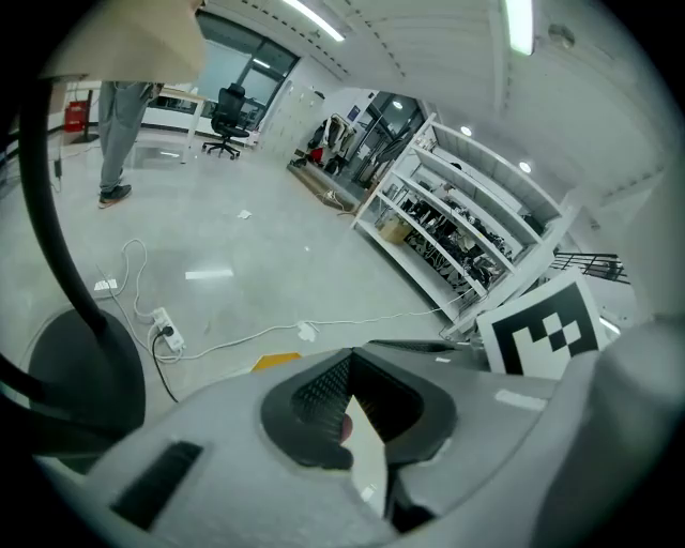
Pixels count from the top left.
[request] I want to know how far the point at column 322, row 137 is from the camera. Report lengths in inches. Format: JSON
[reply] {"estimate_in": 135.7}
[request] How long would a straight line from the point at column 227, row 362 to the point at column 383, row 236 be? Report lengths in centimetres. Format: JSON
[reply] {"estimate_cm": 210.9}
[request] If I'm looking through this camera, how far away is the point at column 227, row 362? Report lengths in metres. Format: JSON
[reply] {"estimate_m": 0.462}
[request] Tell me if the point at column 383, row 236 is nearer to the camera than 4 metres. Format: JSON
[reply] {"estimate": true}
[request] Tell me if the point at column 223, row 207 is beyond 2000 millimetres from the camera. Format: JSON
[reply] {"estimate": false}
